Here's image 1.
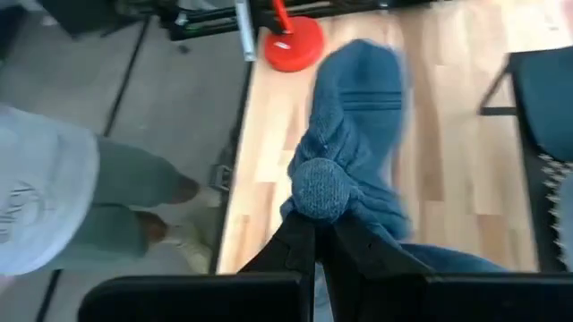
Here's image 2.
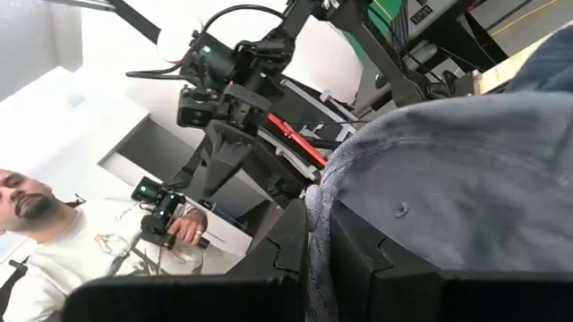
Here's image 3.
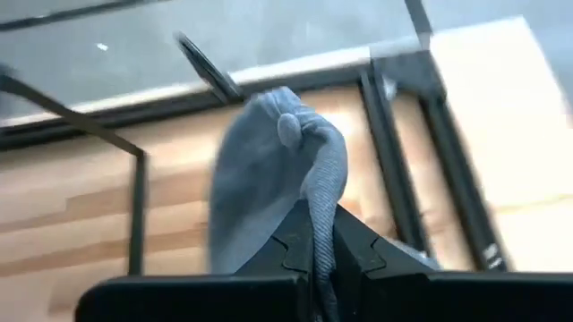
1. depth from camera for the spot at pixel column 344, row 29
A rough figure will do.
132 centimetres
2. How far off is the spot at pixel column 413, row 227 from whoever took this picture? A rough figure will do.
24 centimetres
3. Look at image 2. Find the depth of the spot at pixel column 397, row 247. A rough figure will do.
7 centimetres
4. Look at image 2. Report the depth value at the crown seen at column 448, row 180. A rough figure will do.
13 centimetres
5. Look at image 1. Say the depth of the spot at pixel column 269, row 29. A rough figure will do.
69 centimetres
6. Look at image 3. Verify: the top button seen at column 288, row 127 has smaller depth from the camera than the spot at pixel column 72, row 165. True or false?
True
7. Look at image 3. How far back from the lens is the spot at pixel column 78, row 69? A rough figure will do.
141 centimetres
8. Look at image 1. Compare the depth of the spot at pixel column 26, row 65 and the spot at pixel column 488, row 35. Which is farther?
The spot at pixel column 26, row 65
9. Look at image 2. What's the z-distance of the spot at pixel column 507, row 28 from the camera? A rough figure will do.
234 centimetres
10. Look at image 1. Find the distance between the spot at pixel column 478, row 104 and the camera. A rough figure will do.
53 centimetres
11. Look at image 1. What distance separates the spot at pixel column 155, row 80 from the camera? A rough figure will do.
220 centimetres
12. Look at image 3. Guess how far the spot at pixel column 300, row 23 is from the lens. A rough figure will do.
135 centimetres
